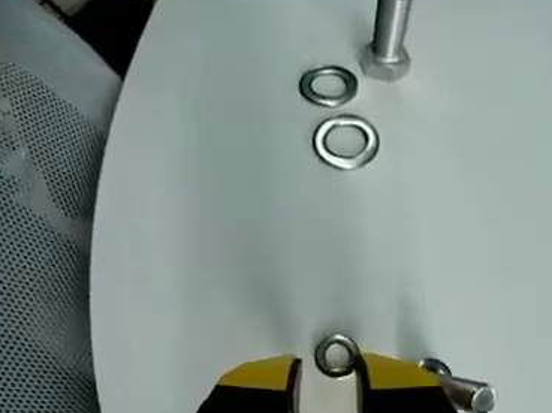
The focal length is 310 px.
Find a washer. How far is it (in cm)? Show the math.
Location: (341, 162)
Edge pixels: (313, 142), (379, 142)
Size in the image = 379 - 313 = 66 px
Real size ≈ 3.5 cm
Depth = focal length * real size / size in the image = 310 * 3.5 / 66 = 16.4 cm
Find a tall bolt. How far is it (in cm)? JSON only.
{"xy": [383, 62], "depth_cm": 17.5}
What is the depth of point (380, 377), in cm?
8.6
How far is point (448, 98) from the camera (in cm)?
17.8
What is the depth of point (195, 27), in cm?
22.1
